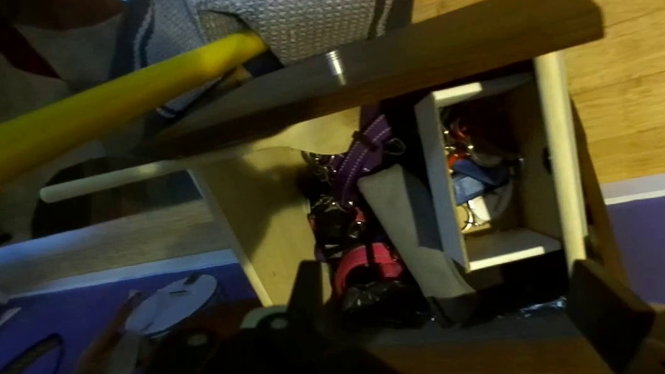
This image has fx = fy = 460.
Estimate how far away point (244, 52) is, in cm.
101.9
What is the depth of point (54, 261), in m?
2.12
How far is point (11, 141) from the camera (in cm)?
54.6
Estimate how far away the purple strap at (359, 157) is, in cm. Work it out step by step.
Actual size ≈ 9.9 cm
Opposite edges: (332, 195), (386, 122)
Size in the image = √((386 − 332)² + (195 − 122)²) = 91 px
Depth = focal length × actual size / size in the image = 460 × 9.9 / 91 = 50.0 cm
